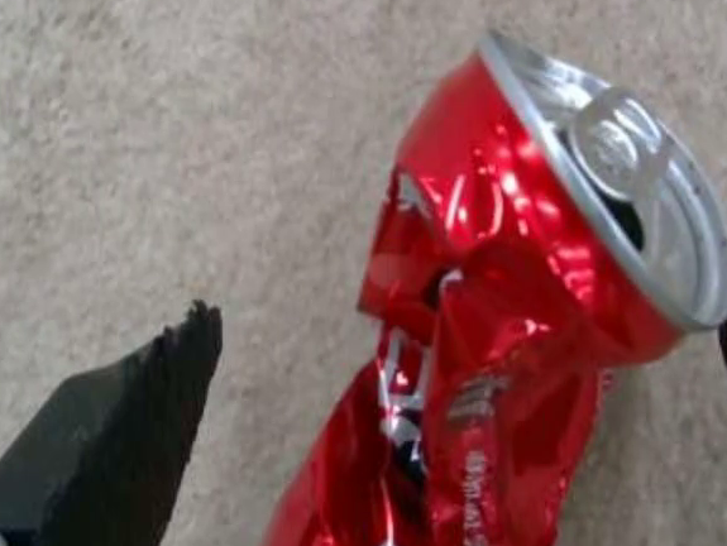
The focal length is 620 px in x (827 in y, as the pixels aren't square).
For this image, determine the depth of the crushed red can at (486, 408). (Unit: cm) 9.7 cm
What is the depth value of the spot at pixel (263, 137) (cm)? 18.0 cm
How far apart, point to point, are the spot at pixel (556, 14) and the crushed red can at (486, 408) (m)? 0.098 m
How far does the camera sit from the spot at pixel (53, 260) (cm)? 18.7 cm
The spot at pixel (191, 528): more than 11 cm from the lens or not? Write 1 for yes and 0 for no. 1
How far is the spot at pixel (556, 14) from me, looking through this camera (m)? 0.161 m
